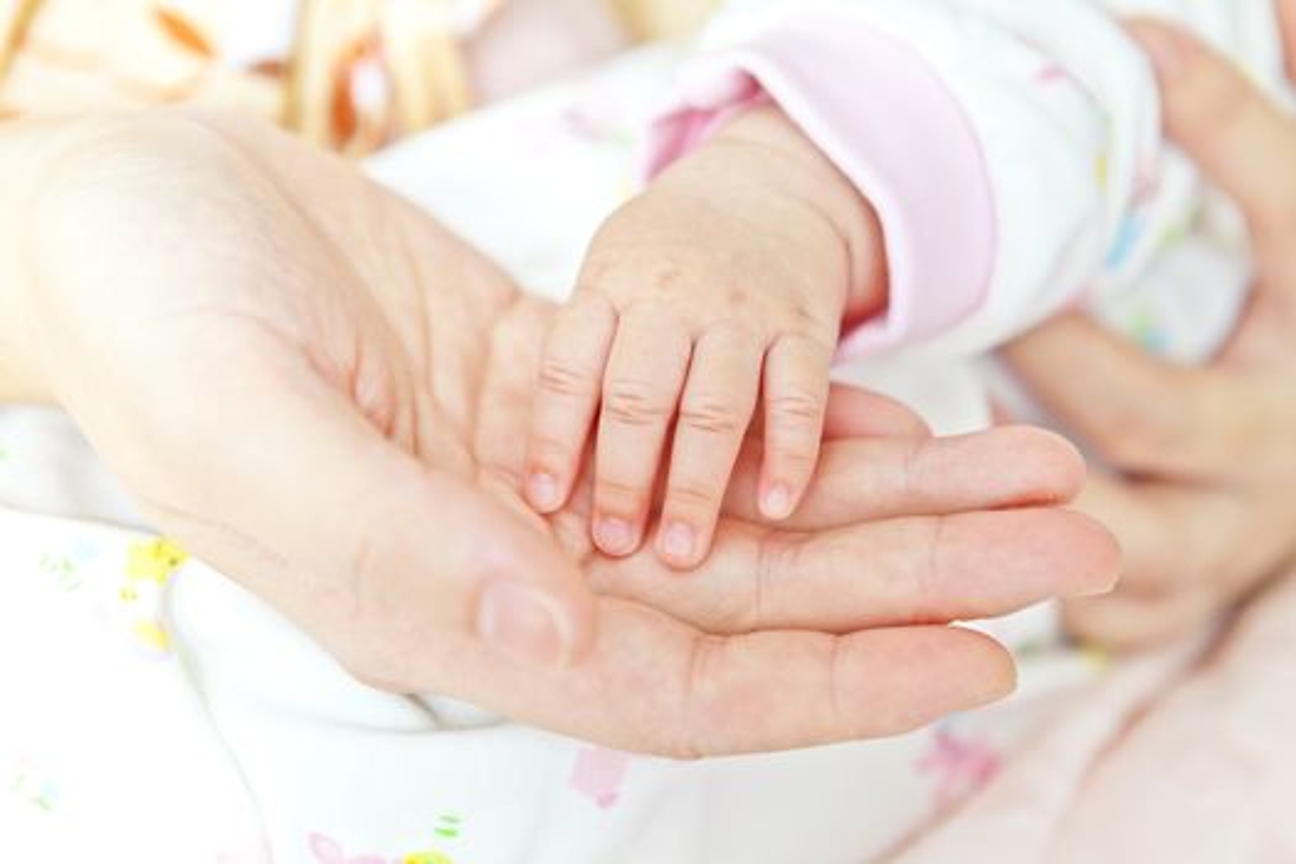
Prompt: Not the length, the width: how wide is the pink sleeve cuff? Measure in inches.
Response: It measures about 2.1 inches.

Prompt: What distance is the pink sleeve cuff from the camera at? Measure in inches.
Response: 15.1 inches, roughly.

